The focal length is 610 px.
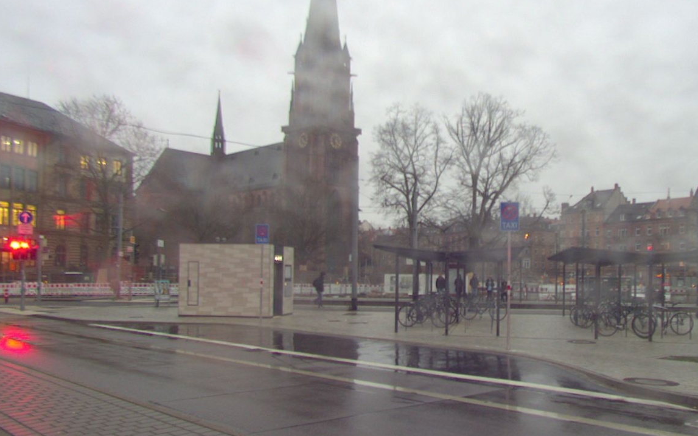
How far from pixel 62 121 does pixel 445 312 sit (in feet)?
204

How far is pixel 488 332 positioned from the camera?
59.9ft

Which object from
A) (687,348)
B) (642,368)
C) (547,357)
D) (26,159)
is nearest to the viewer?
(642,368)

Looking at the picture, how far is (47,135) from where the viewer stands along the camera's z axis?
70562mm

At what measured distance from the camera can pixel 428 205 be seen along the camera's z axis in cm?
6377

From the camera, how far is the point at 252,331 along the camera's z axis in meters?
23.8

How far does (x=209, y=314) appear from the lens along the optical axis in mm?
24211

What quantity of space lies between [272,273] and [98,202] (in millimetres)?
58392

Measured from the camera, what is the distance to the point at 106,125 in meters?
71.8

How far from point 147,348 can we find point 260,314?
32.1ft

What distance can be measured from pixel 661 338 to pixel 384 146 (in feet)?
166

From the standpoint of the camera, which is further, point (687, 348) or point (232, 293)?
point (232, 293)

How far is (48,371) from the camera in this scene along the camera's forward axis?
32.3 feet

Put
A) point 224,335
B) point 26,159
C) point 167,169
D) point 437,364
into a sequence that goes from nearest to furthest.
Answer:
1. point 437,364
2. point 224,335
3. point 167,169
4. point 26,159

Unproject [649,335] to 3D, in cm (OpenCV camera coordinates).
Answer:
(910, 346, 1725)

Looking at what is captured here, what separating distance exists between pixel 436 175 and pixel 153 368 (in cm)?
5836

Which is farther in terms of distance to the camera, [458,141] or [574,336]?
[458,141]

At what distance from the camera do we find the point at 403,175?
7021 cm

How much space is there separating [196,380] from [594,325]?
14.9m

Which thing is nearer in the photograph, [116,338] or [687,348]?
[687,348]

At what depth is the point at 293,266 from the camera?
26.3 metres

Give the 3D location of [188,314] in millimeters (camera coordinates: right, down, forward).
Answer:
(-6127, 3682, 24387)

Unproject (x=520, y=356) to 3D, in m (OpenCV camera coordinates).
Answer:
(3.49, 2.74, 11.87)
